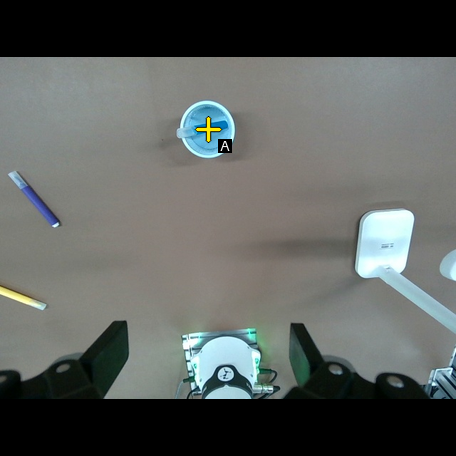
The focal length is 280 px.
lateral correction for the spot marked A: Left
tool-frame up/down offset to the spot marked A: Up by 19.8cm
